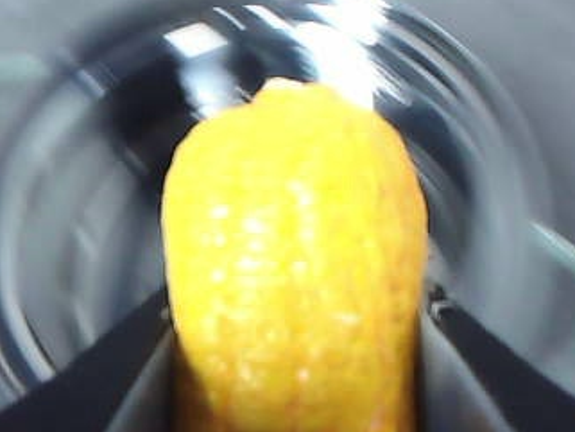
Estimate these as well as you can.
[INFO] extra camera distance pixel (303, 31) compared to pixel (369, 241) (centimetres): 27
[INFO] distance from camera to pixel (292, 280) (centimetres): 10
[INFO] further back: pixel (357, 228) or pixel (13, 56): pixel (13, 56)
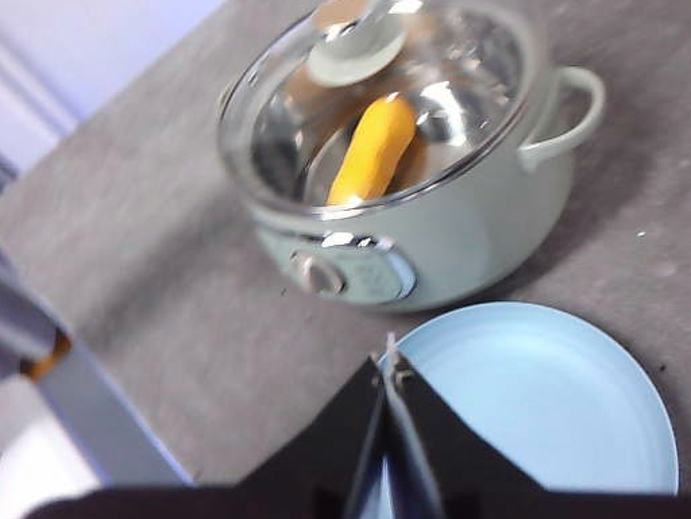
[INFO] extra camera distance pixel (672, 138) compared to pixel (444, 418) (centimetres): 36
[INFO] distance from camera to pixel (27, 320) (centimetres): 159
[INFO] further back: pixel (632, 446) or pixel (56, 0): pixel (56, 0)
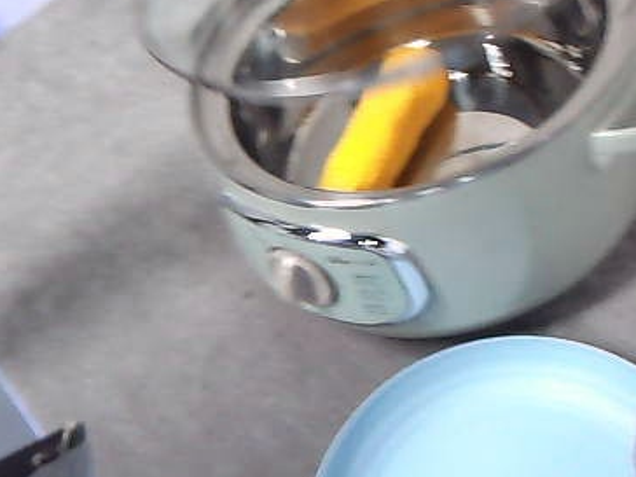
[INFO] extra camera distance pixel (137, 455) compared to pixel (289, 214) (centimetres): 10
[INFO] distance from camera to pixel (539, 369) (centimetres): 40
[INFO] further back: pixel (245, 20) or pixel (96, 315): pixel (96, 315)
